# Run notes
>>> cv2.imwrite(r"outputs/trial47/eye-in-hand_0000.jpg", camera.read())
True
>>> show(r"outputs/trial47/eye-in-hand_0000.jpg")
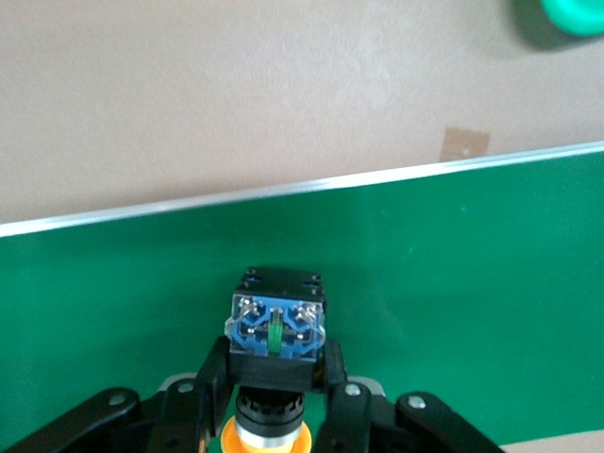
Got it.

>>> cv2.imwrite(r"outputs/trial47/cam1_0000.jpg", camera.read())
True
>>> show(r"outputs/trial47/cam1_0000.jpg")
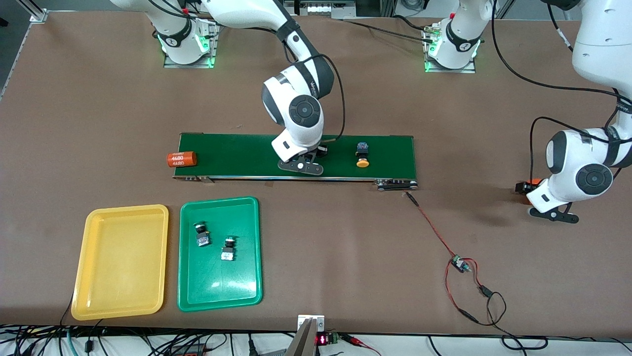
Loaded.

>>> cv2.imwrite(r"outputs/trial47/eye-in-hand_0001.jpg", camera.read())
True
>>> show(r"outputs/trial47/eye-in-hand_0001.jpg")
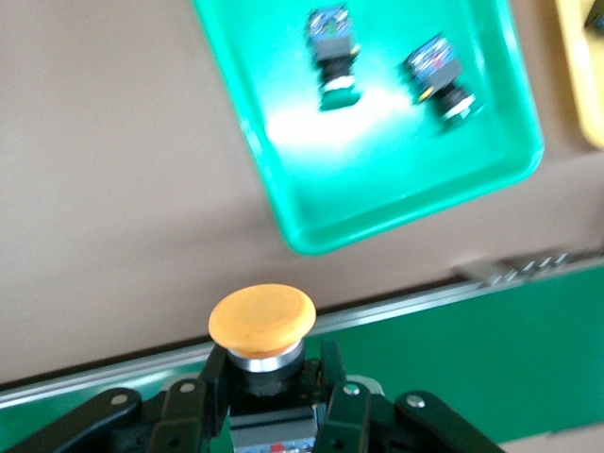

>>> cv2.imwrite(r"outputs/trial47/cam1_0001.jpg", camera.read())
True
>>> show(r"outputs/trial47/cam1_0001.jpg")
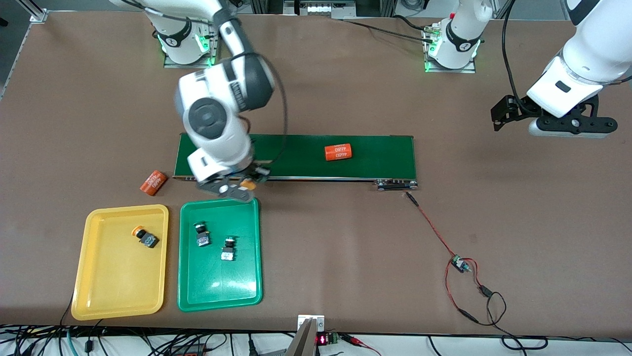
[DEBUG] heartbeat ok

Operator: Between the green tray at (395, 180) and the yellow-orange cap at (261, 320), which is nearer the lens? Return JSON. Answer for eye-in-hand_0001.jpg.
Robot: {"value": "yellow-orange cap"}
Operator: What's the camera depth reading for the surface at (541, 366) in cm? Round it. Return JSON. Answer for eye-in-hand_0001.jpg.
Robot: {"value_cm": 32}
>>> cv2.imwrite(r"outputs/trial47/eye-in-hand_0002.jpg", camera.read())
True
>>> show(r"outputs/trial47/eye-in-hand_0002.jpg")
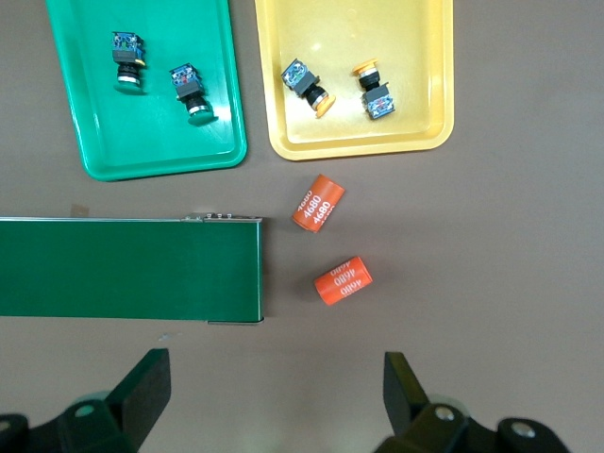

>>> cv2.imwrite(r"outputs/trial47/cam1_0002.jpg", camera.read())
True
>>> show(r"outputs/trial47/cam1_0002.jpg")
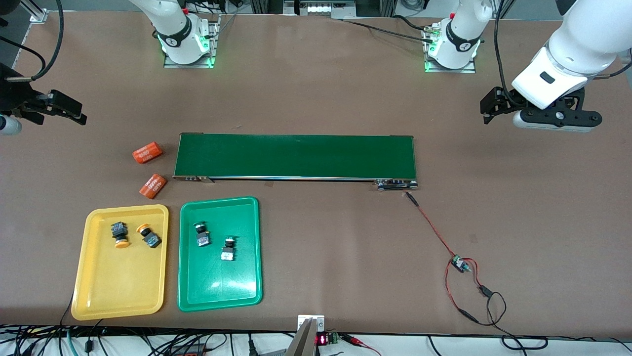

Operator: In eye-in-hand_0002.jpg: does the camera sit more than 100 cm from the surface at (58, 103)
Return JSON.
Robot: {"value": false}
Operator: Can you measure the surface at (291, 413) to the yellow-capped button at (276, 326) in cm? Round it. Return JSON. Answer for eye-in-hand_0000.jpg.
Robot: {"value_cm": 4}
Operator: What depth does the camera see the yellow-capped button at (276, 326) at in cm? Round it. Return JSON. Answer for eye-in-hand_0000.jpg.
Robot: {"value_cm": 14}
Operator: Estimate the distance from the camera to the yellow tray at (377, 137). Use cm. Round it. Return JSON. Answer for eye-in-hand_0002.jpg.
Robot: {"value_cm": 55}
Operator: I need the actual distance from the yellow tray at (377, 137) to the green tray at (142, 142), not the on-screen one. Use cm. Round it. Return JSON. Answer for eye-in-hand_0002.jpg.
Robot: {"value_cm": 36}
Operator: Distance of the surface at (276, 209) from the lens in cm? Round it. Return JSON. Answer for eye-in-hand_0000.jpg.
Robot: {"value_cm": 16}
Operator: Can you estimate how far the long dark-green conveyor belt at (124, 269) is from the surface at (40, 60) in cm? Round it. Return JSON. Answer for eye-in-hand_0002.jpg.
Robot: {"value_cm": 34}
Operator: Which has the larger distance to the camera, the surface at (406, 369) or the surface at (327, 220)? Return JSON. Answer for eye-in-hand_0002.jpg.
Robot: {"value": "surface at (327, 220)"}
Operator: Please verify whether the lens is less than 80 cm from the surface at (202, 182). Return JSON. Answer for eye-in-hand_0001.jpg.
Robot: {"value": true}
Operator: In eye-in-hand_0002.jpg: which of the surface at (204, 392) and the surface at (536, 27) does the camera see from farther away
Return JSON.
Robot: {"value": "surface at (204, 392)"}
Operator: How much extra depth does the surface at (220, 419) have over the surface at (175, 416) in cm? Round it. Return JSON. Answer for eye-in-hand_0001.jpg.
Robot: {"value_cm": 3}
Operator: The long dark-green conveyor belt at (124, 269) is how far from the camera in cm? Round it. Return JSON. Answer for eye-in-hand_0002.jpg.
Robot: {"value_cm": 53}
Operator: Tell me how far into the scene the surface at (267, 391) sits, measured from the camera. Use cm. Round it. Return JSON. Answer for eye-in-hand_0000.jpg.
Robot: {"value_cm": 14}
